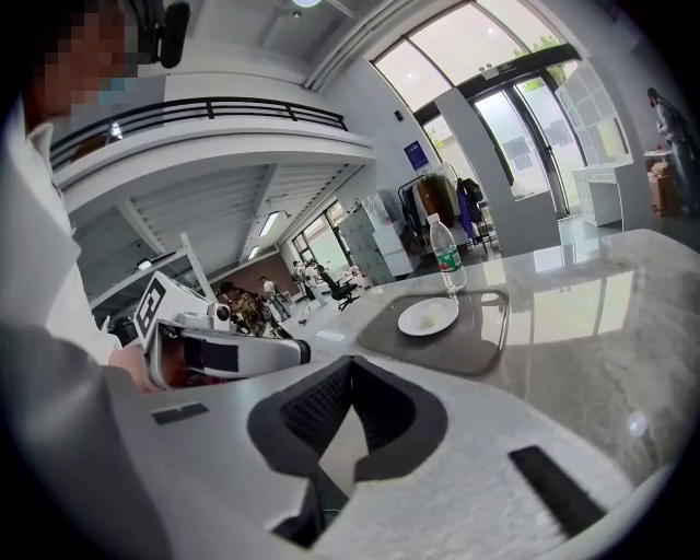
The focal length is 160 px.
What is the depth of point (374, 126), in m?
2.612
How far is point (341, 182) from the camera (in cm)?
357.5
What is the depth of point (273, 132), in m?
1.541
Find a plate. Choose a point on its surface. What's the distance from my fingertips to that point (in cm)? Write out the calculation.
Where the fingertips would meet: at (341, 352), depth ≈ 10.7 cm
Plate: at (431, 315), depth ≈ 39.1 cm
Forward = object depth - fingertip depth = 39.1 - 10.7 = 28.4 cm
Right of the fingertips ≈ 21.3 cm
Down from the fingertips ≈ 5.2 cm
Total distance = √(forward² + right² + down²) = √(28.4² + 21.3² + 5.2²) = 35.9 cm
